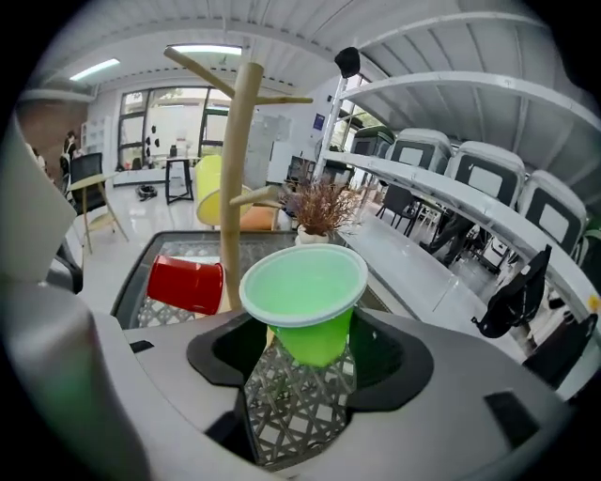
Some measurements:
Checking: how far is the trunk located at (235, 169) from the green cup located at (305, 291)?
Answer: 11.6 cm
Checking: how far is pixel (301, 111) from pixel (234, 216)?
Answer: 429.1 cm
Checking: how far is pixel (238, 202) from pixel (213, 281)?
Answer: 9.2 cm
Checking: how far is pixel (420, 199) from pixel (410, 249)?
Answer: 145.5 cm
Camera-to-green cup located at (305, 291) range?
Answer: 9.7 cm
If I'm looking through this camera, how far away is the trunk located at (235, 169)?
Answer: 10.7 cm
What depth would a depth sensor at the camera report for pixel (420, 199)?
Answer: 167.4 cm
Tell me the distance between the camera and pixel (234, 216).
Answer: 12.9 cm
